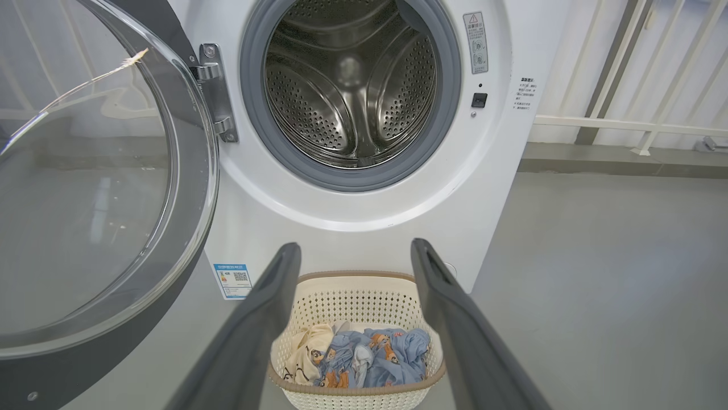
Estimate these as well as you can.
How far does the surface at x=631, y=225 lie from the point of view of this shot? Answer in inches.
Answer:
37.8in
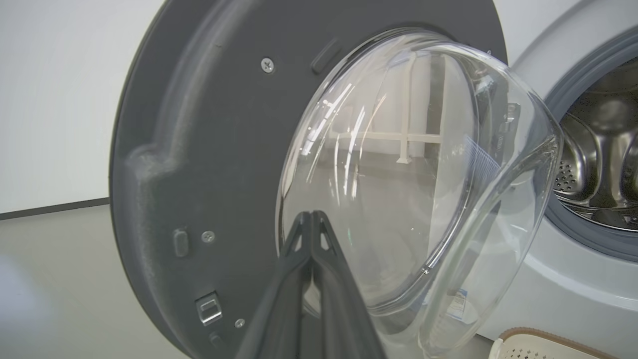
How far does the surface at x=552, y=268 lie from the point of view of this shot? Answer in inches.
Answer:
15.3in
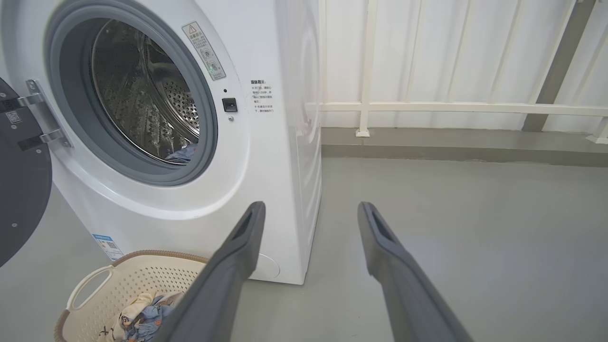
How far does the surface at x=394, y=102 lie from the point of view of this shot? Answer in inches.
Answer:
42.0in
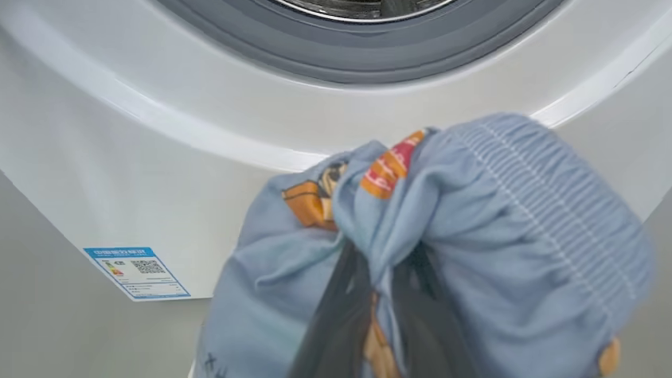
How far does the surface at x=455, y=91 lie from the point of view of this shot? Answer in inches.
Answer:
10.9in
